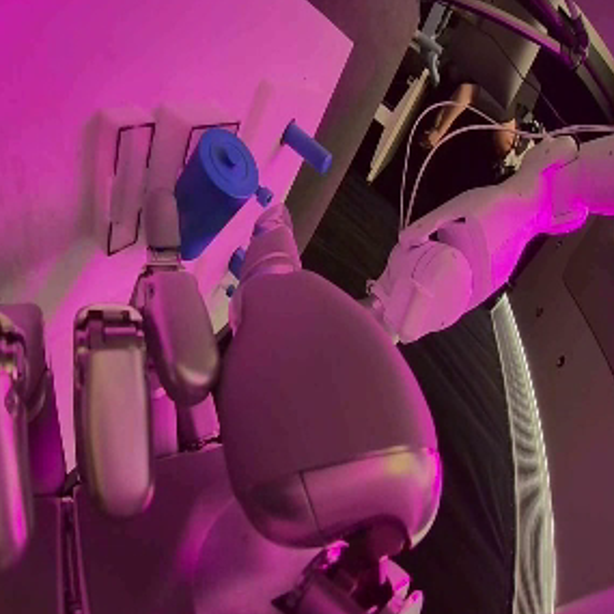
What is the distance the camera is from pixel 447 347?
189.0cm

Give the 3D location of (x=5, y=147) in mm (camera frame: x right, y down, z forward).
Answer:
(-90, -40, 49)

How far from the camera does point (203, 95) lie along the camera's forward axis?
124 millimetres

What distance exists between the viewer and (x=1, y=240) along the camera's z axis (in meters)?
0.062

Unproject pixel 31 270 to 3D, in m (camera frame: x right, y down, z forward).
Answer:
(-0.112, -0.011, 0.082)

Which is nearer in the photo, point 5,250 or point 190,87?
point 5,250

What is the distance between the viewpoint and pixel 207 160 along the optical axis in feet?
0.341

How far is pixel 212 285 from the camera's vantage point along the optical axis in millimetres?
284

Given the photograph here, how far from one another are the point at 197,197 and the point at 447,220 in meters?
0.340

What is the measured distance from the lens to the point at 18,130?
5.1 cm

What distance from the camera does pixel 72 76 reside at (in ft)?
0.194

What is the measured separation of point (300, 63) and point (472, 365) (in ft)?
7.275

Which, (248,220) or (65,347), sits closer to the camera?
(65,347)

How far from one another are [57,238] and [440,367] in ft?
6.288

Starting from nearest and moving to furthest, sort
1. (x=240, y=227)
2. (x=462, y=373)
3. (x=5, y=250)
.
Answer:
(x=5, y=250) → (x=240, y=227) → (x=462, y=373)

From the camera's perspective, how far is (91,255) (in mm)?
113

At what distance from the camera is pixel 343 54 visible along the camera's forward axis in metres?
0.257

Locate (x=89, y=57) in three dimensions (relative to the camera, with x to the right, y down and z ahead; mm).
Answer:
(-67, -67, 61)

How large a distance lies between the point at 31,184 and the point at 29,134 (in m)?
0.016

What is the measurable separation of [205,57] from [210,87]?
1.6 cm

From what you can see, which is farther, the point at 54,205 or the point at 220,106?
the point at 220,106

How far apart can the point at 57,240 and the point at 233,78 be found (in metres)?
0.115

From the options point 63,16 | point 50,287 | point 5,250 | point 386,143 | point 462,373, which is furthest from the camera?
point 462,373
